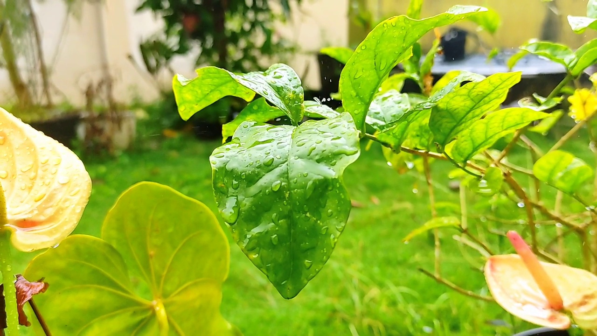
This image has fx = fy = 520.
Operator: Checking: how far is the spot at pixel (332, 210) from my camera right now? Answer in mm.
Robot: Roughly 195 mm.
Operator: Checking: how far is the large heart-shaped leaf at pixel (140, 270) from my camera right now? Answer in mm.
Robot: Roughly 302 mm.
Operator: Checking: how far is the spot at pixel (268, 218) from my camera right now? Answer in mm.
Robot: Roughly 197 mm.
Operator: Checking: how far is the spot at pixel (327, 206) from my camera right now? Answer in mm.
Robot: Roughly 196 mm.
